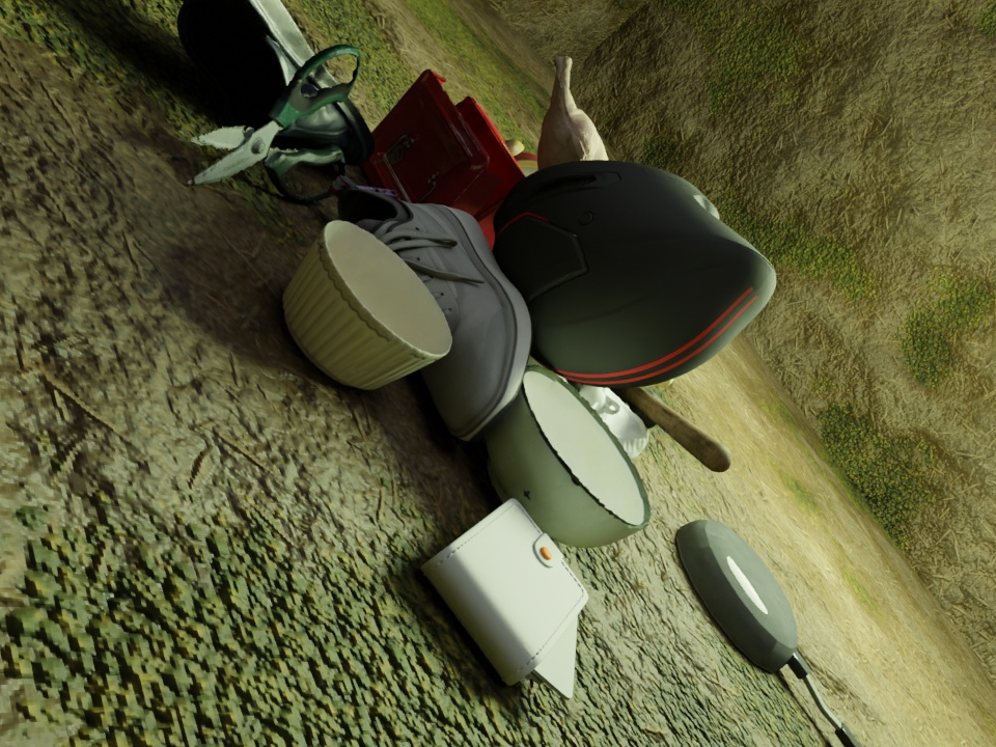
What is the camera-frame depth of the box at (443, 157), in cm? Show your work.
Edges: (388, 112), (521, 180)
Physical size parallel to the image plane ≈ 14.8 cm
Size in pixels = √((521 − 388)² + (180 − 112)²) = 149 px
Focal length ≈ 950 px
Depth = focal length × physical size ÷ size in pixels = 950 × 14.8 ÷ 149 = 94.4 cm
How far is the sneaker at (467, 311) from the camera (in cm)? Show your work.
Edges: (349, 189), (474, 437)
Physical size parallel to the image plane ≈ 21.6 cm
Size in pixels = √((474 − 349)² + (437 − 189)²) = 278 px
Depth = focal length × physical size ÷ size in pixels = 950 × 21.6 ÷ 278 = 73.8 cm
